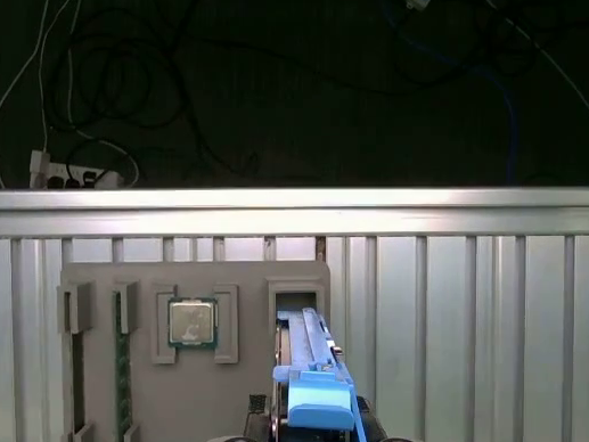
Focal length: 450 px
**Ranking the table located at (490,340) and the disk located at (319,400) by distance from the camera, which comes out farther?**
The table.

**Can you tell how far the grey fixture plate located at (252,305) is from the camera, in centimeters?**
34.2 centimeters.

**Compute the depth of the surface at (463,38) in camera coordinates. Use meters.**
1.221 meters.

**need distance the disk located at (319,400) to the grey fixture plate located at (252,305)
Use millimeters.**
221 millimeters.

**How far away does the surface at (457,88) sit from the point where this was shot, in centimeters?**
122.2 centimeters.

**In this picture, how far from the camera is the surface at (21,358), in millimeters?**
345 millimeters.

